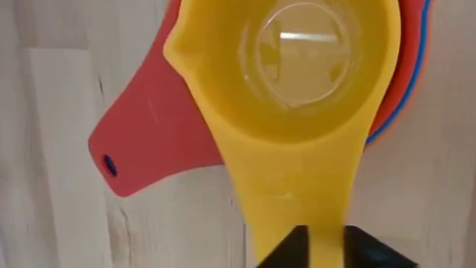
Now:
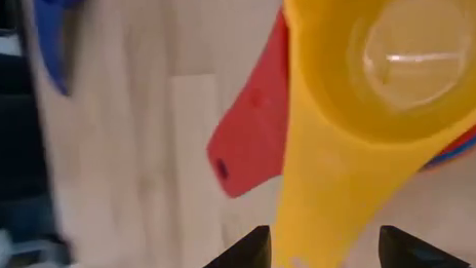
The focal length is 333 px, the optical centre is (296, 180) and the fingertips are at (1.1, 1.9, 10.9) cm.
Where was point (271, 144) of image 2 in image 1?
[169, 139]
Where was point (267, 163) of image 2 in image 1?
[167, 161]
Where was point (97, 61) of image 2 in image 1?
out of view
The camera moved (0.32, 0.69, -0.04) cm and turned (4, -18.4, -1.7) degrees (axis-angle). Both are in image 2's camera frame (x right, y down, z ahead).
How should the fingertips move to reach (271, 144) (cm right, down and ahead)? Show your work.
In image 1: (169, 139)
Lens distortion: small
With the camera's turn undone = (169, 139) rotated by (-4, 18.4, 1.7) degrees = (283, 163)
Disparity in y = 163 − 144 = 19 px
Pixels from centre = 163 − 180 = -17 px
Depth = (focal length × move down − pixels from centre × move ahead) / disparity = (333 × 0.69 − (-17) × (-0.04)) / 19 = (229.77 − 0.68) / 19 = 229.09 / 19 = 12.1 cm
Right of the camera = (x − centre x) × depth / focal length = (271 − 296) × 12.1 / 333 = -0.9 cm
Down from the camera = (y − centre y) × depth / focal length = (144 − 180) × 12.1 / 333 = -1.3 cm
From the fingertips = (right, down, depth) − fingertips = (-0.9, -1.3, 12.1) − (1.1, 1.9, 10.9) = (-2.0, -3.2, 1.2) cm
Between the fingers? no
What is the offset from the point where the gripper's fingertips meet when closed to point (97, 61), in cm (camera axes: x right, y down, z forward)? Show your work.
In image 1: out of view, so can't triangulate
Estimated depth ≈ 27.0 cm
Right of the camera ≈ -16.3 cm
Down from the camera ≈ -9.8 cm
From the fingertips = (right, down, depth) − fingertips = (-16.3, -9.8, 27.0) − (1.1, 1.9, 10.9) = (-17.4, -11.7, 16.1) cm
Between the fingers? no
